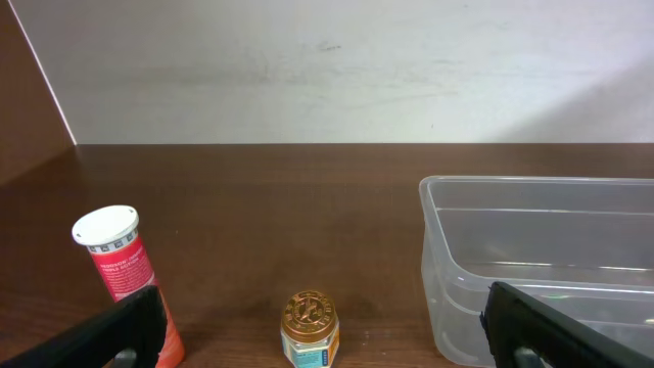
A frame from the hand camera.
Going by the picture, should the container seen at (550,235) be shifted left or right to make it less off-centre? Format: JSON
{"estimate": "left"}
Should a centred tool travel away from or towards the right side of the frame to grab the container seen at (550,235)? Format: JSON
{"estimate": "towards"}
